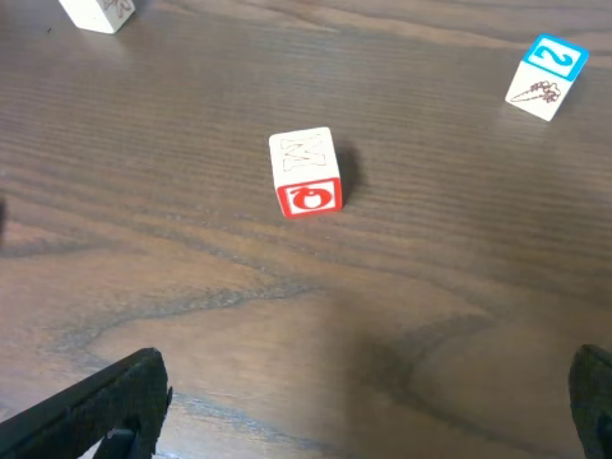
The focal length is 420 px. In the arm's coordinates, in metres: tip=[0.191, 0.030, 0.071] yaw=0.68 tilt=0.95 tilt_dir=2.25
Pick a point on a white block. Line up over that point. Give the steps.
White block: at (89, 19)
Spot straight below the gripper: (362, 417)
Offset right in the image ≈ -0.183 m
Offset up in the image ≈ 0.237 m
Image right, in the arm's axes = (cos(yaw), sin(yaw)) = (cos(0.68), sin(0.68)) = (0.778, 0.629)
Image up, in the arm's axes = (-sin(yaw), cos(yaw)) = (-0.629, 0.778)
Move = offset right × image right + offset up × image up = -0.183 × (0.778, 0.629) + 0.237 × (-0.629, 0.778) = (-0.291, 0.069) m
New position = tip + move = (0.191, 0.030) + (-0.291, 0.069) = (-0.100, 0.099) m
Distance to move = √((-0.291)² + 0.069²) = 0.299 m
Already lined up (within 0.02 m)? 0.299 ≥ 0.02, so no
